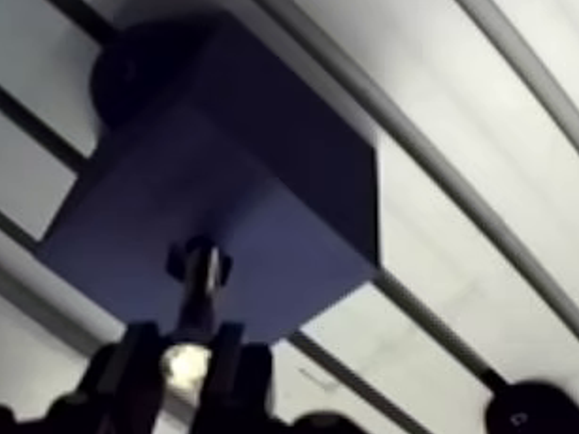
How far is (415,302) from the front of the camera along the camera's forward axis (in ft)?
1.016

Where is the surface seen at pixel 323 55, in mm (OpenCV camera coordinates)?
(12, -56, 248)

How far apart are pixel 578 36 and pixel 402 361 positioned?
164mm

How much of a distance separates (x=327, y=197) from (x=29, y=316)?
0.175 metres

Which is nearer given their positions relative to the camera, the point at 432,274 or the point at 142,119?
the point at 142,119

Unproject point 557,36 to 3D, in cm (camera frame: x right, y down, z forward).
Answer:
(9.0, -6.3, 22.9)

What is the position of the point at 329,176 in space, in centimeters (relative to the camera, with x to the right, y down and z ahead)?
(1.2, -1.2, 21.5)

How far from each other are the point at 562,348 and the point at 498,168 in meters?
0.102

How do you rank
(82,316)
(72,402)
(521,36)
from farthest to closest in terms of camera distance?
(82,316)
(521,36)
(72,402)

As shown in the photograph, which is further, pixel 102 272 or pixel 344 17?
pixel 344 17

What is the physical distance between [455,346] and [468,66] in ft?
0.457

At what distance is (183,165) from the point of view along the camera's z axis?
0.189 m

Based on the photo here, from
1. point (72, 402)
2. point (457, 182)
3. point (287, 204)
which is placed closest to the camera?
point (72, 402)

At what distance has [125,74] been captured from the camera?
0.240 m

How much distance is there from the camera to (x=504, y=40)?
0.240m

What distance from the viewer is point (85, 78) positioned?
253mm

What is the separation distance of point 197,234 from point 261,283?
0.97 inches

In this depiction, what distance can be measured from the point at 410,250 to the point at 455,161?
44 mm

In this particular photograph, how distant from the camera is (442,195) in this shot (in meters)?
0.270

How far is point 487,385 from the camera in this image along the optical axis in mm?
327

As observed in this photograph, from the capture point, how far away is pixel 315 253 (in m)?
0.203

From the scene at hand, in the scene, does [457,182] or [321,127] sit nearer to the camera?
[321,127]

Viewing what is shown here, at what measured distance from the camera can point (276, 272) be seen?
0.208 metres
